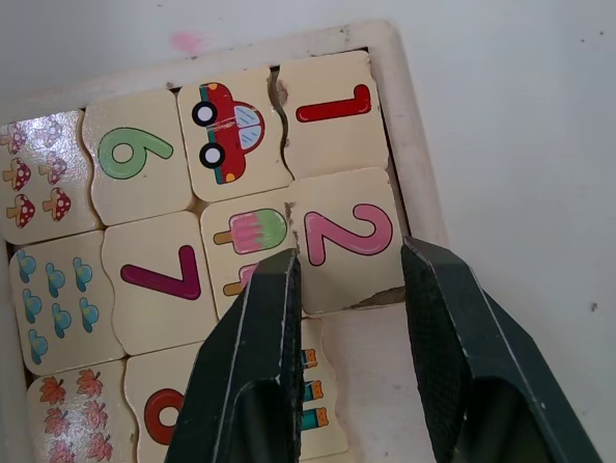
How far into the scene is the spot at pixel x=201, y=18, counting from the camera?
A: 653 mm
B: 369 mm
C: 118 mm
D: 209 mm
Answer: C
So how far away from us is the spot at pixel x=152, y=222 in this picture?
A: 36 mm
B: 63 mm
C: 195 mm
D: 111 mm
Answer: D
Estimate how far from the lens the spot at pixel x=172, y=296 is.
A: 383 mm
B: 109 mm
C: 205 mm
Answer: B
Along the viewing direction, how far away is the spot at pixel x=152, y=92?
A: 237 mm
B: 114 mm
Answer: B
